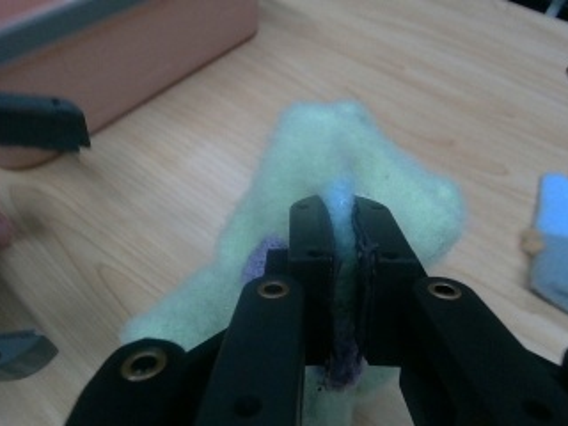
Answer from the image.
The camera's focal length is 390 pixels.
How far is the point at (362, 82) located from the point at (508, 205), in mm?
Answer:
About 151 millimeters apart.
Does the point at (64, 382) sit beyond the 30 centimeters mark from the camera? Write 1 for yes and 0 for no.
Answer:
0
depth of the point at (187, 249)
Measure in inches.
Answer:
I'd say 8.9 inches.
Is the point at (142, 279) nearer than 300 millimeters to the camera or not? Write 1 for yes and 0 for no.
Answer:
1
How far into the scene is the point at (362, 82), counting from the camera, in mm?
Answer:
322 millimeters, roughly.
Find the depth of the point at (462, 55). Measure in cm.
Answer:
I'd estimate 35.0 centimeters.
